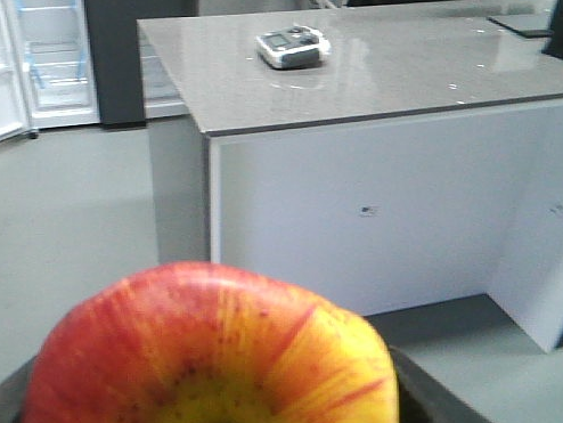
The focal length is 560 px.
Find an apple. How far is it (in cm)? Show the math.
Position in the image: (207, 400)
Endpoints: (25, 399), (397, 399)
Apparent size = 397 − 25 = 372 px
Real size ≈ 6.0 cm
Depth = focal length × real size / apparent size = 560 × 6.0 / 372 = 9.0 cm
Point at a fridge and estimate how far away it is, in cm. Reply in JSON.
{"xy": [13, 47], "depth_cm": 278.9}
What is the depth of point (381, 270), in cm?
187.2
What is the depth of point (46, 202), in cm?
256.0
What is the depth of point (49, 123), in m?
3.15
